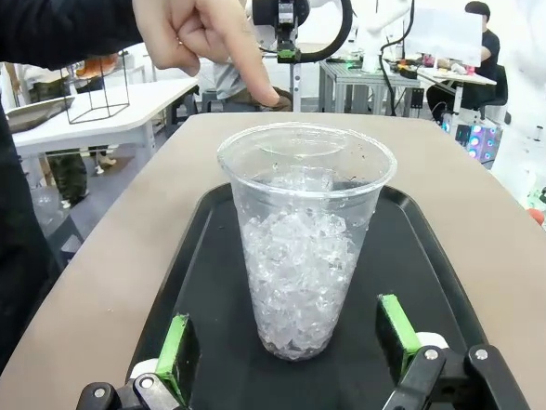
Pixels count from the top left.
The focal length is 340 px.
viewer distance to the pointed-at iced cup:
6.2 inches.
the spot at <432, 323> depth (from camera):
9.8 inches.
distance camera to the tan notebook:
Not in view.
